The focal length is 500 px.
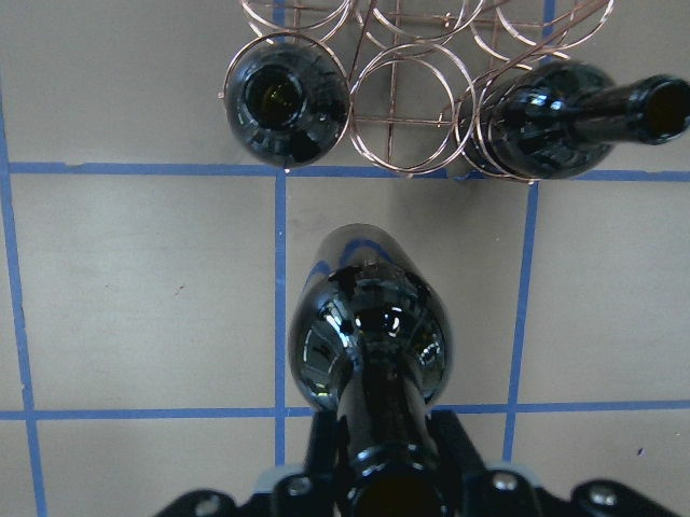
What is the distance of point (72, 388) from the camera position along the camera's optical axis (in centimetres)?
48.5

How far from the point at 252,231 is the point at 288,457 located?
23.8cm

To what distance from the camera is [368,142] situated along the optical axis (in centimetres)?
45.3

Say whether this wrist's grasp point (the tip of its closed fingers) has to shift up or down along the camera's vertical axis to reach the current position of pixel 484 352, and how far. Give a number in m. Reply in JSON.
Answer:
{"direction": "down", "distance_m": 0.039}

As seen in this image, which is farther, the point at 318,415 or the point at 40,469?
the point at 40,469

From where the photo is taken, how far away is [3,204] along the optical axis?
1.465 feet

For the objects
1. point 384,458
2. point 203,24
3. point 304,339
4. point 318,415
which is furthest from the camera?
point 203,24

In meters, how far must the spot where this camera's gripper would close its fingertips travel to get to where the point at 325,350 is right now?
0.05

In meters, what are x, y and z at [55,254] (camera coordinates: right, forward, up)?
(-0.273, 0.458, 0.000)

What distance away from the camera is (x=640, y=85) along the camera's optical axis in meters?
0.21

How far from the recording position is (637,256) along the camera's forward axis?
0.49 meters

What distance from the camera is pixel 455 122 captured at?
15.92 inches

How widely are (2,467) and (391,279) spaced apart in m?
0.51

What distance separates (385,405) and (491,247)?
1.193 feet

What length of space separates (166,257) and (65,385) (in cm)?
16.5

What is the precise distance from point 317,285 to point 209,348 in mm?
300

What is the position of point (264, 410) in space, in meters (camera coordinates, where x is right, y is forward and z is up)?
(-0.087, 0.501, -0.157)

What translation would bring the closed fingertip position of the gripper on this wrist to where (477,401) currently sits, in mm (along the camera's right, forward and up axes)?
(119, 353, -91)

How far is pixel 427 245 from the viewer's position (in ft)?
1.56

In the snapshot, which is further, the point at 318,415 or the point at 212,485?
the point at 212,485

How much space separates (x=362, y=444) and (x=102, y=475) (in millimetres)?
489

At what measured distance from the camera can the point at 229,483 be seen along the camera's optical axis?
1.691 feet

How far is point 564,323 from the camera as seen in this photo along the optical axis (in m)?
0.50

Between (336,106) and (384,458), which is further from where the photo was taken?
(336,106)

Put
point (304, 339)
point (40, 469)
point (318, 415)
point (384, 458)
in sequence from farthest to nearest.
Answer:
point (40, 469), point (304, 339), point (318, 415), point (384, 458)

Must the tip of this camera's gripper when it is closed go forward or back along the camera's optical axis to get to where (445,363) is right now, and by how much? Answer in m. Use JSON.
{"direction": "forward", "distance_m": 0.047}

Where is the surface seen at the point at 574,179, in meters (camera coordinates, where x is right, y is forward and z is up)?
(0.211, 0.472, 0.072)
